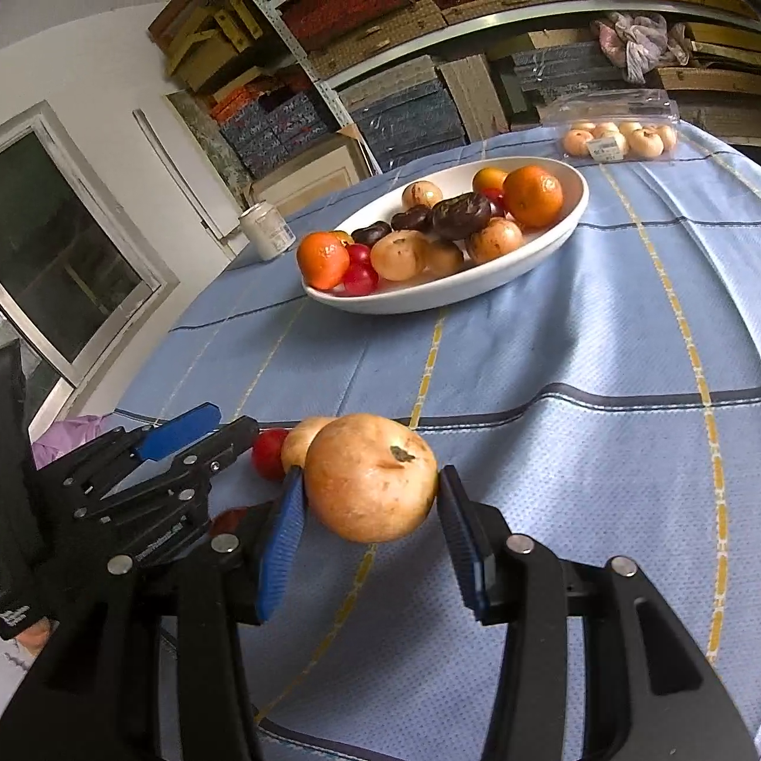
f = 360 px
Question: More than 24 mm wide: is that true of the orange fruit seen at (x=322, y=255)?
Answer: yes

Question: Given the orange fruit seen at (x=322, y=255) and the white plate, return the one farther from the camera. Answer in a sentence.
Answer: Of the orange fruit seen at (x=322, y=255) and the white plate, the more remote from the camera is the orange fruit.

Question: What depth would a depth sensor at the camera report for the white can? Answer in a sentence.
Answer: Along the camera's viewing axis, the white can is 499 mm out.

